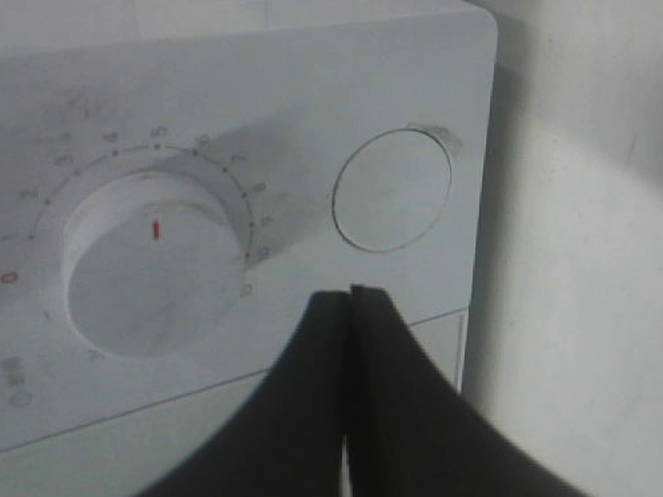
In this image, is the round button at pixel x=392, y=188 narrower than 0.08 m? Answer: Yes.
